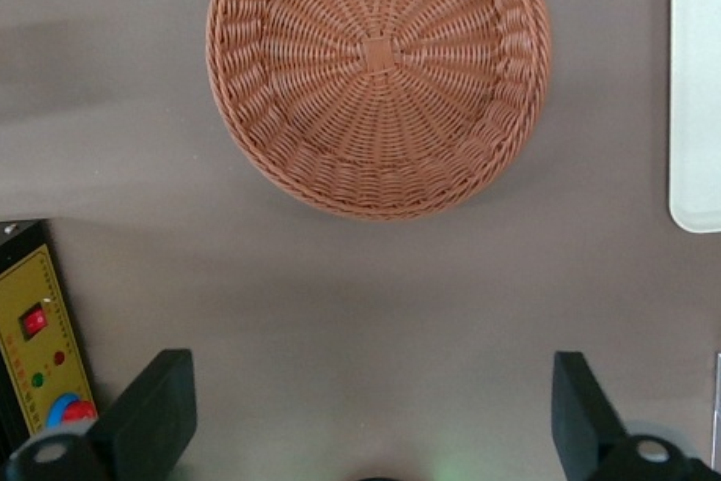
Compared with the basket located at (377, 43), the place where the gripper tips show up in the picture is lower.
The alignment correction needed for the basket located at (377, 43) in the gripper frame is 0.027 m to the left and 0.096 m up.
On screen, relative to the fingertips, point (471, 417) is lower.
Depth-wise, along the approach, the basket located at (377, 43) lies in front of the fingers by 0.412 m.
